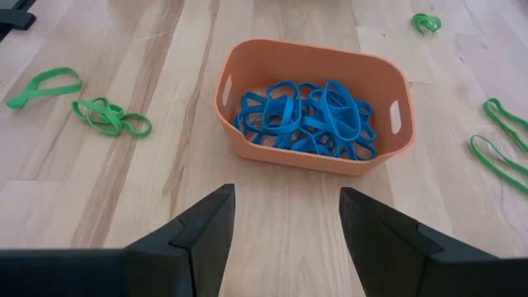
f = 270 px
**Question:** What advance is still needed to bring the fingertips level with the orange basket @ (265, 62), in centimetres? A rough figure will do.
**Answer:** 17

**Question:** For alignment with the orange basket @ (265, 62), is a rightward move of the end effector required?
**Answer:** No.

